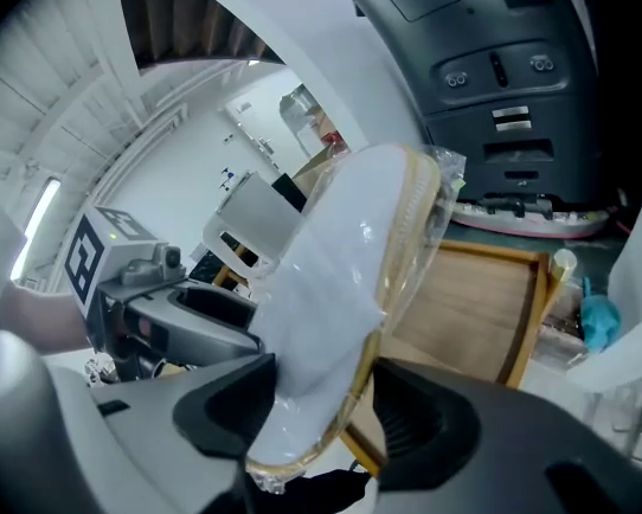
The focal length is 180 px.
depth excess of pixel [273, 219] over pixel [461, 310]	20.1 centimeters
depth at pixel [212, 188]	253.4 centimeters
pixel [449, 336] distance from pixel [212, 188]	322.7 centimeters
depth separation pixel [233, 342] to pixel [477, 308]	6.4 centimeters
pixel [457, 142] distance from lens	42.6 centimeters
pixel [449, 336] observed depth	16.1 centimeters
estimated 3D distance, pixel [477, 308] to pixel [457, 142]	55.3 centimeters
